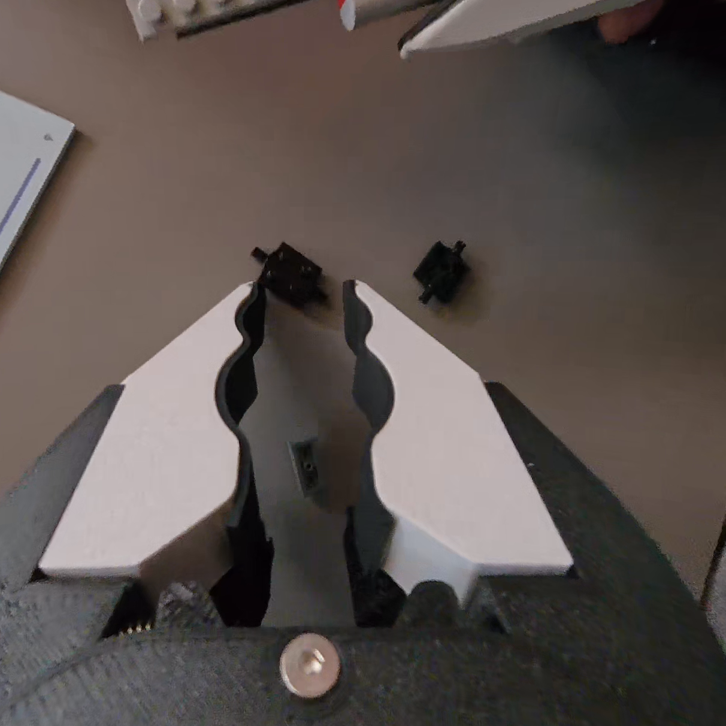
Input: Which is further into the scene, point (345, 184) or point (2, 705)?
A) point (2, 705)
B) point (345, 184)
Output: B
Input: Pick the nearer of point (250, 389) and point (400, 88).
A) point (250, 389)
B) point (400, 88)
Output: A
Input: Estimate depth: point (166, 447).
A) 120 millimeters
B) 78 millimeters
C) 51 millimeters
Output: B
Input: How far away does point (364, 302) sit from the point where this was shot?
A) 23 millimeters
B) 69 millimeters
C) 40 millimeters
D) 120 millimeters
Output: D
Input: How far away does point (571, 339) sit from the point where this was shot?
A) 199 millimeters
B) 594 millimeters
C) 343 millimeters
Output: A
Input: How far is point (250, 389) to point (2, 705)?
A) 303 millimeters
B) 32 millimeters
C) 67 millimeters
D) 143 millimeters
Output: C
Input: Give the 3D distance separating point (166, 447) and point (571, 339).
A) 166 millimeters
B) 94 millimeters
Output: A
